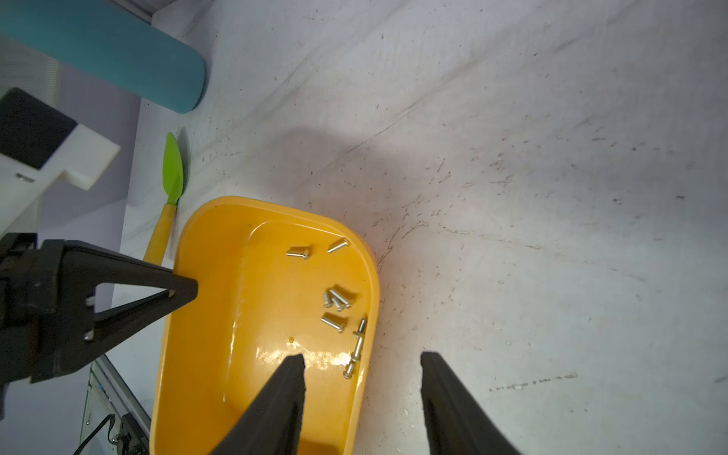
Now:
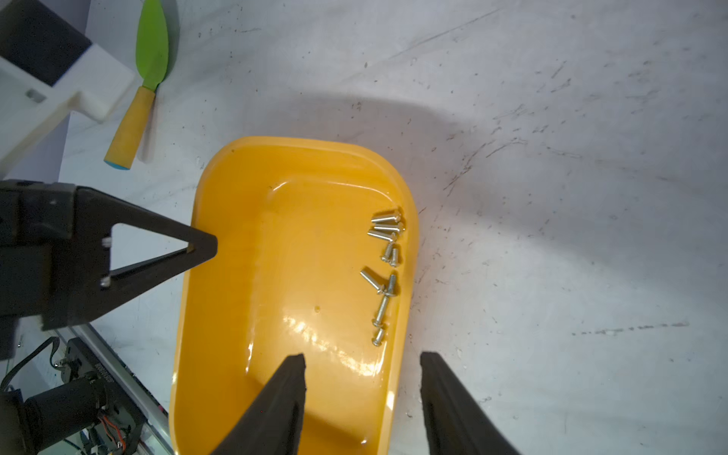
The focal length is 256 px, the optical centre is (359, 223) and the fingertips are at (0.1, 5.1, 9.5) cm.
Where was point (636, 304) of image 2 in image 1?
[533, 359]
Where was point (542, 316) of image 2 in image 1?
[464, 374]
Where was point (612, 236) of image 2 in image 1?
[503, 299]
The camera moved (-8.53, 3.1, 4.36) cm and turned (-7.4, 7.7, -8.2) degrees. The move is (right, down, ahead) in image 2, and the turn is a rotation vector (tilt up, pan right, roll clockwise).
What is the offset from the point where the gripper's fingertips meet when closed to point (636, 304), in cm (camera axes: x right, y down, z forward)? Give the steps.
Match in image 1: (533, 359)
Lens distortion: small
Without the rotation = (533, 359) rotated by (7.4, -7.7, 8.2) degrees = (463, 329)
Shift in x = 463 - 636 = -173 px
Pixels from centre = 463 - 359 = 104 px
Depth = (focal length × move right - pixels from centre × move ahead) / shift = (256 × (-8.53) - 104 × 4.36) / (-173) = (-2183.68 - 453.44) / (-173) = -2637.12 / (-173) = 15.2 cm
Right of the camera ≈ 16.5 cm
Down from the camera ≈ 4.5 cm
From the fingertips = (right, down, depth) - fingertips = (16.5, 4.5, 15.2) - (0.1, 5.1, 9.5) = (16.4, -0.6, 5.7) cm
If I closed now, would that point be between the fingertips? no
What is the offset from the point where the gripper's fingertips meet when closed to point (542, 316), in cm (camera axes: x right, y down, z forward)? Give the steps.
Match in image 1: (464, 374)
Lens distortion: small
Without the rotation = (464, 374) rotated by (7.4, -7.7, 8.2) degrees = (403, 337)
Shift in x = 403 - 542 = -139 px
Pixels from centre = 403 - 359 = 44 px
Depth = (focal length × move right - pixels from centre × move ahead) / shift = (256 × (-8.53) - 44 × 4.36) / (-139) = (-2183.68 - 191.84) / (-139) = -2375.52 / (-139) = 17.1 cm
Right of the camera ≈ 12.3 cm
Down from the camera ≈ 5.8 cm
From the fingertips = (right, down, depth) - fingertips = (12.3, 5.8, 17.1) - (0.1, 5.1, 9.5) = (12.2, 0.7, 7.6) cm
If I closed now, would that point be between the fingertips? no
